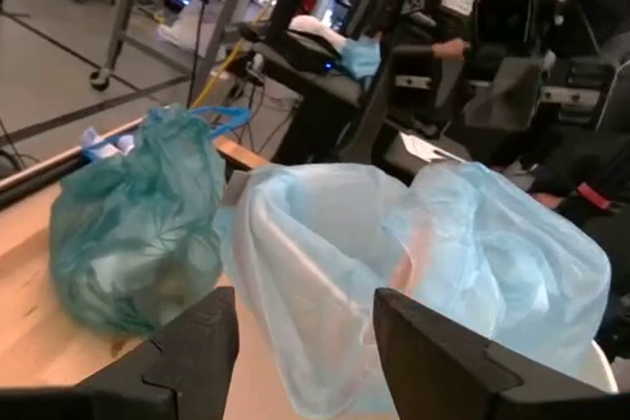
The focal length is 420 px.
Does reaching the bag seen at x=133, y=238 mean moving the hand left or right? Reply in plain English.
Aligning the TCP with the bag seen at x=133, y=238 requires a shift to the left.
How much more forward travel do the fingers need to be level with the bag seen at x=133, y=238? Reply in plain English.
Along the tool axis, the bag seen at x=133, y=238 sits beyond the tool tip by 26.1 cm.
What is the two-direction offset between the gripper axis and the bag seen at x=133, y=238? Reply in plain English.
Aligning the claw with the bag seen at x=133, y=238 in gripper coordinates takes 13.6 cm to the left and 7.7 cm down.
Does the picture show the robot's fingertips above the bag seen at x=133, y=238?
No.
